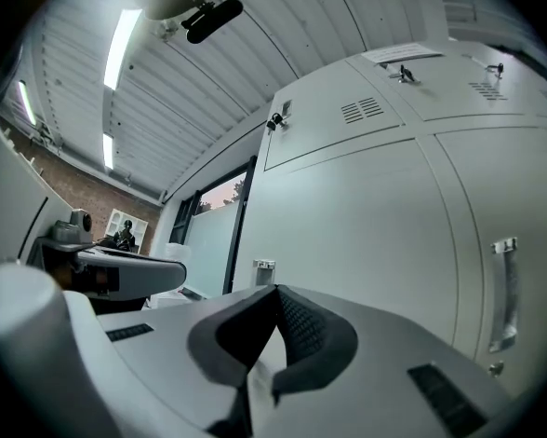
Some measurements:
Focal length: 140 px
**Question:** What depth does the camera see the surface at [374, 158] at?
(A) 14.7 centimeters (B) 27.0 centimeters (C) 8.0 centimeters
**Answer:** (A)

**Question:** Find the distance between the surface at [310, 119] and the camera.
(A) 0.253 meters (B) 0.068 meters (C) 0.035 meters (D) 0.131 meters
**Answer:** (A)

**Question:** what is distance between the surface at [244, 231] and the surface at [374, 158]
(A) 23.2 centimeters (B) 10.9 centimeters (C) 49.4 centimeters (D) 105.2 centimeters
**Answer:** (A)

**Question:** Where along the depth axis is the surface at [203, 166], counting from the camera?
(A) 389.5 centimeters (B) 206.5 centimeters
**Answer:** (B)

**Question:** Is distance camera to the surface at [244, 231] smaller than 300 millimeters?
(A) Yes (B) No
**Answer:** (A)

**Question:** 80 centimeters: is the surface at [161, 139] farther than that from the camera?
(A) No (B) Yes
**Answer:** (B)

